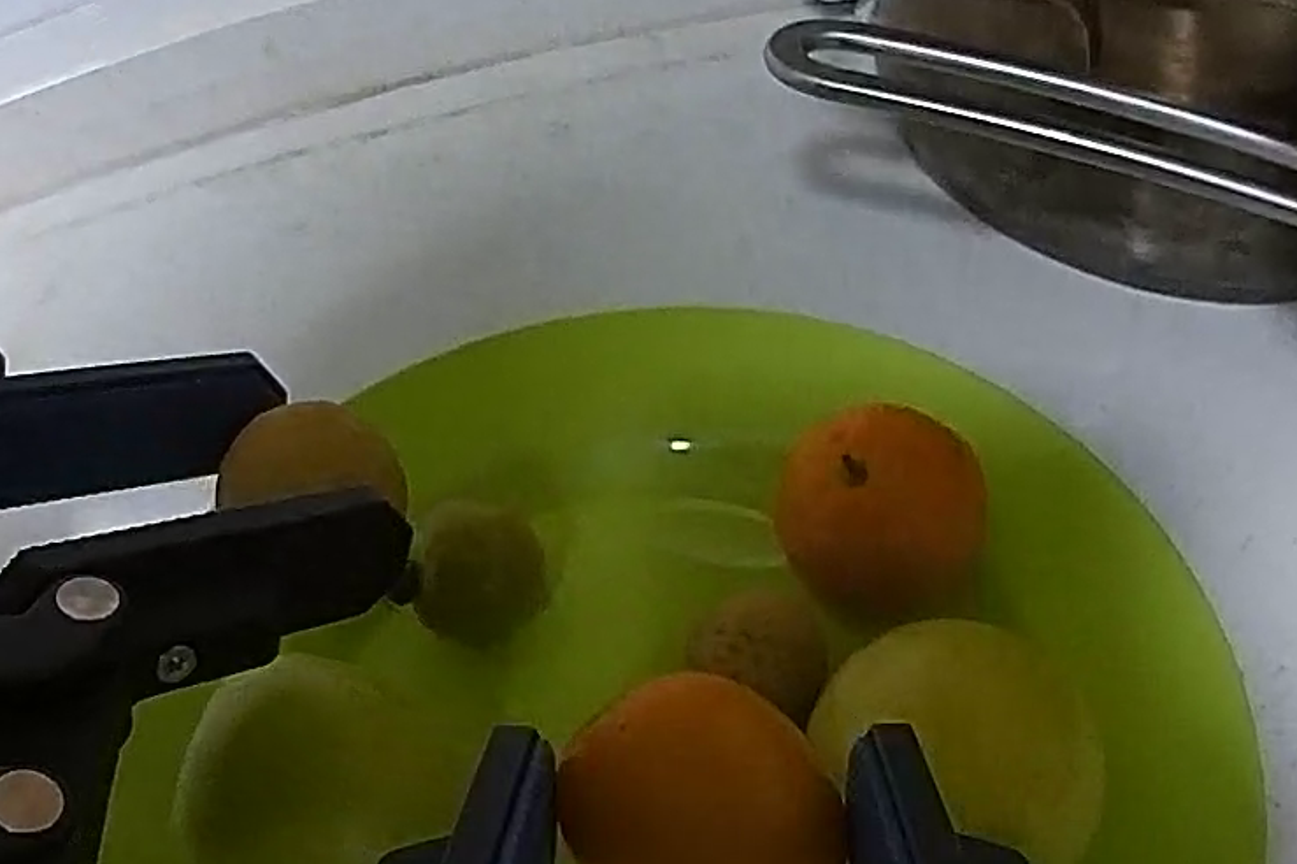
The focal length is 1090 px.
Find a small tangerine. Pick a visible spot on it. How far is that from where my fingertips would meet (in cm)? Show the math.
Where the fingertips would meet: at (710, 760), depth ≈ 12.9 cm
Small tangerine: at (880, 508), depth ≈ 19.0 cm
Ahead = object depth − fingertip depth = 19.0 − 12.9 = 6.1 cm
Right of the fingertips ≈ 3.0 cm
Down from the fingertips ≈ -2.8 cm
Straight-line distance = √(ahead² + right² + down²) = √(6.1² + 3.0² + (-2.8)²) = 7.4 cm
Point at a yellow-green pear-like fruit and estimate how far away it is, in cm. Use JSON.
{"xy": [959, 724], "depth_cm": 15.2}
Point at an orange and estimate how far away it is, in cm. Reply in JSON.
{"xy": [704, 812], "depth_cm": 11.2}
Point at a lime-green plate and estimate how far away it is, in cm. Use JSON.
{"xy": [1178, 645], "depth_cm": 19.0}
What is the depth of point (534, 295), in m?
0.29
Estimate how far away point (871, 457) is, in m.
0.19
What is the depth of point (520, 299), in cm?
28.9
